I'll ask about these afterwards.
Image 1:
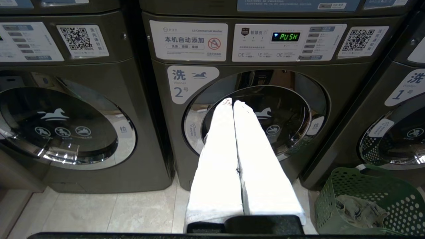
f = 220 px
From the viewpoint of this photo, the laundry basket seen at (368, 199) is 1132 mm away.
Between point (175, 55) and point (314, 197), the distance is 1129 mm.
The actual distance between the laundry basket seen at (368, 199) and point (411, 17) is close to 929 mm.
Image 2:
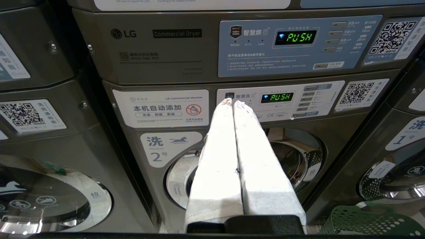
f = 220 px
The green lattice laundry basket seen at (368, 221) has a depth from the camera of 998 mm.
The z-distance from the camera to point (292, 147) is 640 mm.
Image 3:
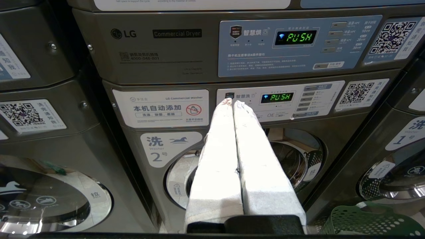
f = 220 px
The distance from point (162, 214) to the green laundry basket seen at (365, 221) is 925 mm.
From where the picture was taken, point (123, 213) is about 850 mm away.
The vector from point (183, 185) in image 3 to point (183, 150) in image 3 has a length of 204 mm.
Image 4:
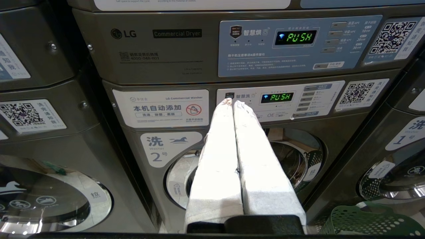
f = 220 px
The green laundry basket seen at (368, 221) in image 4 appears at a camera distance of 999 mm.
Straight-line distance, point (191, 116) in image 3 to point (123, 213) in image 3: 606 mm.
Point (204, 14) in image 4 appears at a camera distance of 323 mm.
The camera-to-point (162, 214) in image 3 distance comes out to 926 mm.
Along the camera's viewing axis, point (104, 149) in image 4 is 577 mm out.
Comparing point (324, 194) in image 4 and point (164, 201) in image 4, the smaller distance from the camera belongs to point (164, 201) in image 4.
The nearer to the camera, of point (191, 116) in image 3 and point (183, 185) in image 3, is point (191, 116) in image 3.
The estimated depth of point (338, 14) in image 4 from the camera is 349 mm.
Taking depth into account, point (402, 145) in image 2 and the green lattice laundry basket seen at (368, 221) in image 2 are 534 mm apart.
